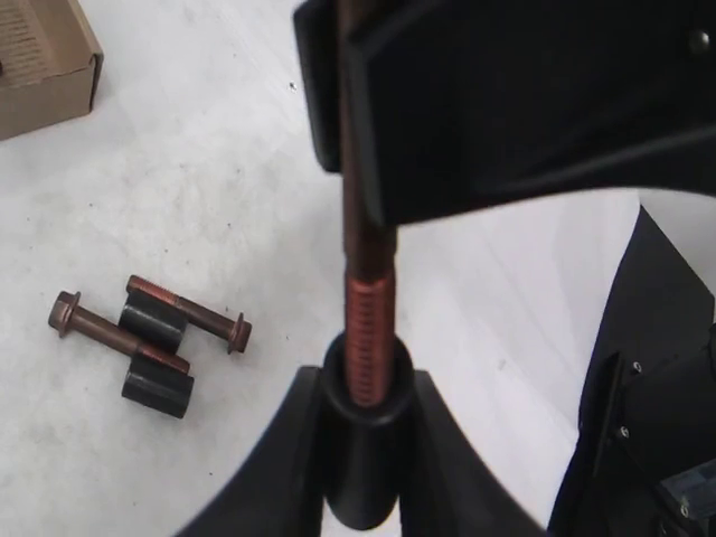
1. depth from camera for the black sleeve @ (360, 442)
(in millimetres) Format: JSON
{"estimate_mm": 95}
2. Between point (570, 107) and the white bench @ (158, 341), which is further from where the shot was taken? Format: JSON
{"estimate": "white bench @ (158, 341)"}
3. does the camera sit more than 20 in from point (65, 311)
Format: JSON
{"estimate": false}
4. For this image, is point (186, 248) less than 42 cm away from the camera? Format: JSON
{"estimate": true}
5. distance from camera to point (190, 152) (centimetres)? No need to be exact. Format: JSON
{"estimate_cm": 31}
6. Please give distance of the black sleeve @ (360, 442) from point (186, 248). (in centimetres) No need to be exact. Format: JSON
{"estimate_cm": 21}
